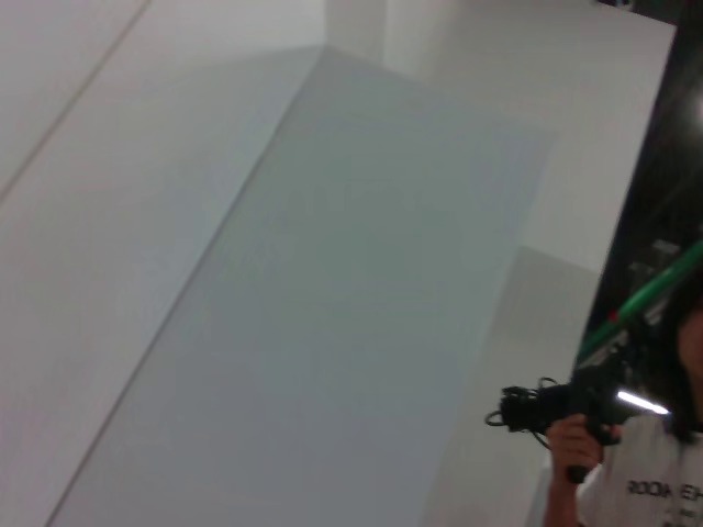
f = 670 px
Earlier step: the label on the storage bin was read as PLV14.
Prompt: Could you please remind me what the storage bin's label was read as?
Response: The storage bin's label was read as PLV14.

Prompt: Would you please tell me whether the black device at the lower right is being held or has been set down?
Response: It is being held up in a person's hand.

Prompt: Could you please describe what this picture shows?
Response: A tilted, slightly blurry view shows a large pale wall or panel surface with shadows and dark lines, and at the lower right a partly visible person in a light shirt with dark lettering holds up a black device with cables.

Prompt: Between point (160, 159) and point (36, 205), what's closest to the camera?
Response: Pretty sure it's point (36, 205).

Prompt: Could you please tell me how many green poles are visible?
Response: One green pole.

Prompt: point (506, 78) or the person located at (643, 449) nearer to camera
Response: The nearer one is the person located at (643, 449).

